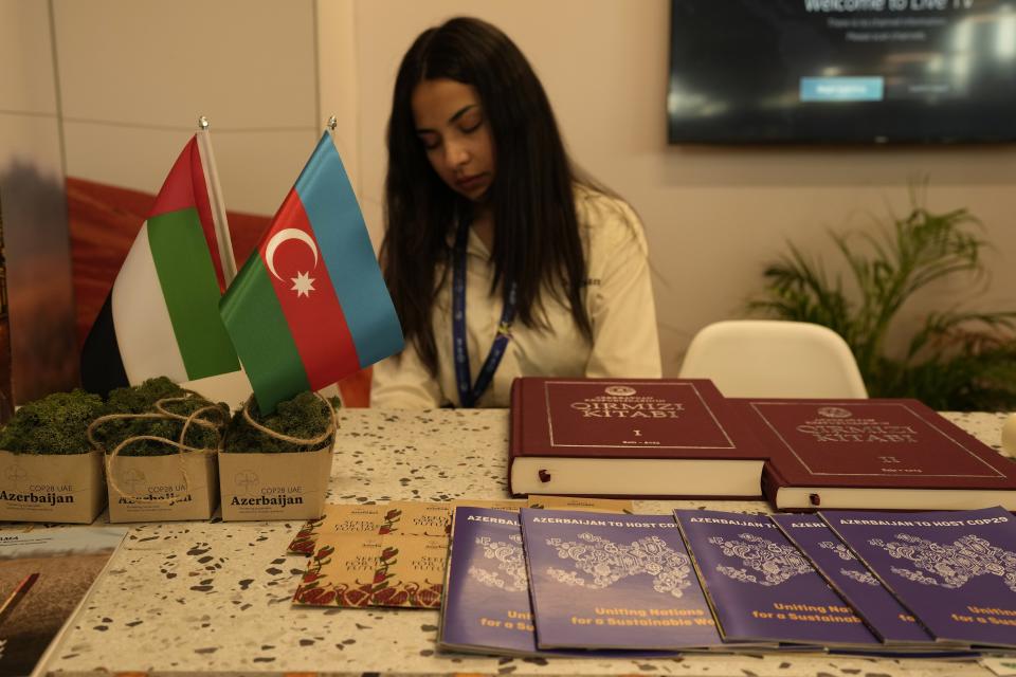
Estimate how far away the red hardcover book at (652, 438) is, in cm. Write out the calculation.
Opposite edges: (507, 438), (762, 441)
Physical span: about 30.3 cm
Span in the image = sqrt((762 - 507)^2 + (441 - 438)^2) = 255 px
Focal length: about 800 px
Depth = focal length * physical span / span in the image = 800 * 30.3 / 255 = 95.1 cm
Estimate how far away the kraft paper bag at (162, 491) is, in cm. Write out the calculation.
Opposite edges: (107, 489), (217, 485)
Physical span: about 11.9 cm
Span in the image = sqrt((217 - 107)^2 + (489 - 485)^2) = 110 px
Depth = focal length * physical span / span in the image = 800 * 11.9 / 110 = 86.5 cm
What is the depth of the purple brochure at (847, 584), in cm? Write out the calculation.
Opposite edges: (788, 513), (912, 645)
Physical span: about 16.3 cm
Span in the image = sqrt((912 - 788)^2 + (645 - 513)^2) = 181 px
Depth = focal length * physical span / span in the image = 800 * 16.3 / 181 = 72.0 cm
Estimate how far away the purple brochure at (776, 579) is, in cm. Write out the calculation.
Opposite edges: (675, 511), (879, 646)
Physical span: about 21.8 cm
Span in the image = sqrt((879 - 675)^2 + (646 - 511)^2) = 245 px
Depth = focal length * physical span / span in the image = 800 * 21.8 / 245 = 71.2 cm
